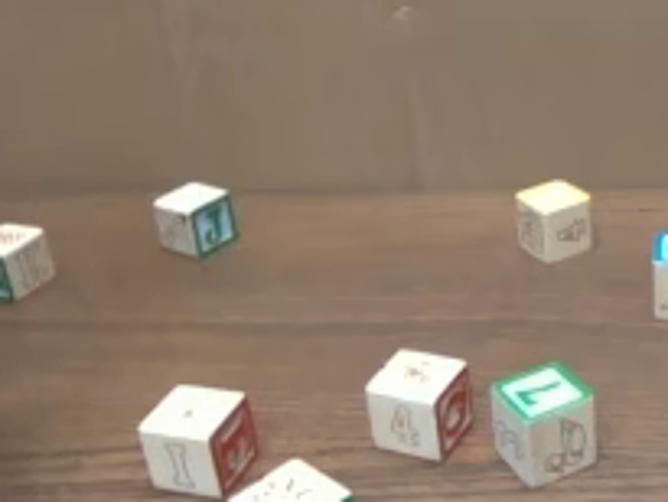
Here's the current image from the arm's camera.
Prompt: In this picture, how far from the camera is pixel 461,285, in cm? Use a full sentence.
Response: Measured from the camera, pixel 461,285 is 53.5 cm away.

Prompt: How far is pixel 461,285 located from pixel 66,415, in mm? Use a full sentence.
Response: Going straight from pixel 461,285 to pixel 66,415 covers 194 mm.

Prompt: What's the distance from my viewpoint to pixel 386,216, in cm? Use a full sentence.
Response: Relative to the camera, pixel 386,216 sits at a depth of 62.4 cm.

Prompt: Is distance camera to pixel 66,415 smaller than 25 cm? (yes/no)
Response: No.

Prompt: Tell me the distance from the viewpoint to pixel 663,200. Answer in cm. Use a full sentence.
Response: Pixel 663,200 has a depth from the camera of 58.7 cm.

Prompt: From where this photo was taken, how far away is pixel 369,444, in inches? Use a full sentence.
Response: The camera sees pixel 369,444 at a depth of 16.9 in.

